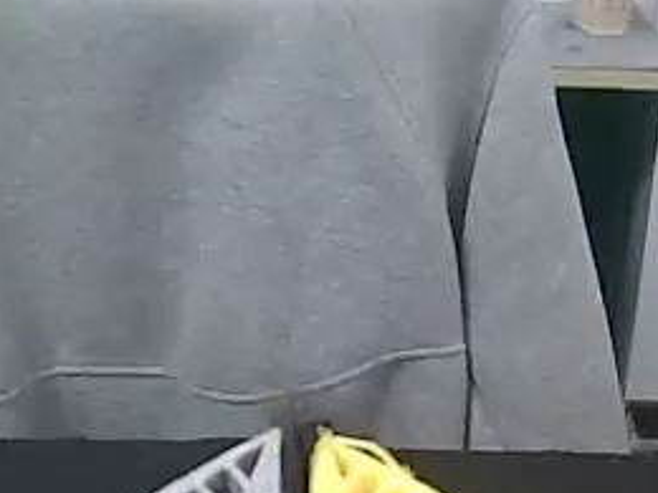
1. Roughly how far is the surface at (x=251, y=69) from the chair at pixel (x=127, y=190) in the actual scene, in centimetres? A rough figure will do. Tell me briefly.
I get 11 cm.
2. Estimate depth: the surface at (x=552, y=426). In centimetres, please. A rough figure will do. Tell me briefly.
Maybe 81 cm.
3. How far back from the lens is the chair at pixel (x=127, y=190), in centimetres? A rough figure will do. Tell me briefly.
I'd estimate 73 cm.
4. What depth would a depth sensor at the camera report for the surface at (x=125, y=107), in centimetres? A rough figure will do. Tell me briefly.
Somewhere near 71 cm.
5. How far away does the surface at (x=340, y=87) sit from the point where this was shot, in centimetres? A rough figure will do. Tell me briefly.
The surface at (x=340, y=87) sits about 71 cm away.
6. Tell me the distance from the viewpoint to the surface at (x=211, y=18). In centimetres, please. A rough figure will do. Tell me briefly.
The surface at (x=211, y=18) sits about 70 cm away.
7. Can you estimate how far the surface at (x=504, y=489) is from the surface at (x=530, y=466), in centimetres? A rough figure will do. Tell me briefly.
Close to 3 cm.
